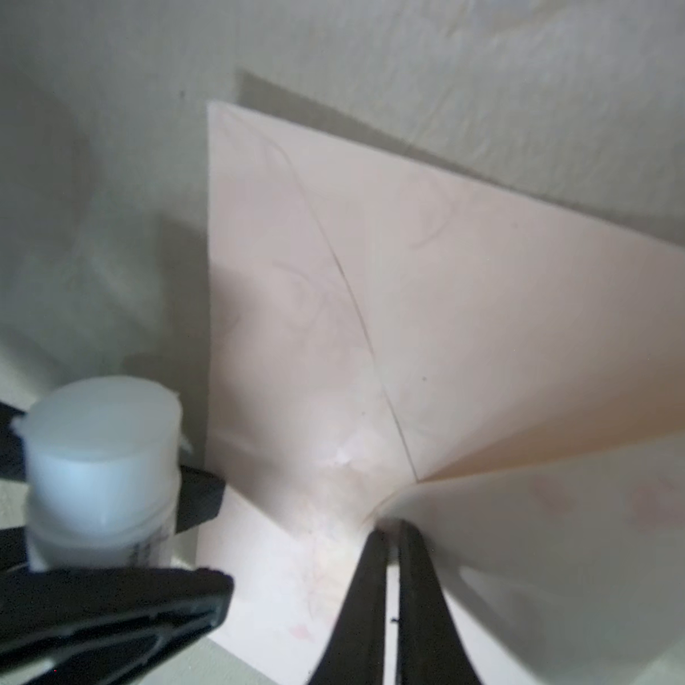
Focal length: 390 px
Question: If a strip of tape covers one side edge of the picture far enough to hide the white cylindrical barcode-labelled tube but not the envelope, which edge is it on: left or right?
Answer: left

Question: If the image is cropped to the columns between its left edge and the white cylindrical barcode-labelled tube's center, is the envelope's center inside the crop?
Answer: no

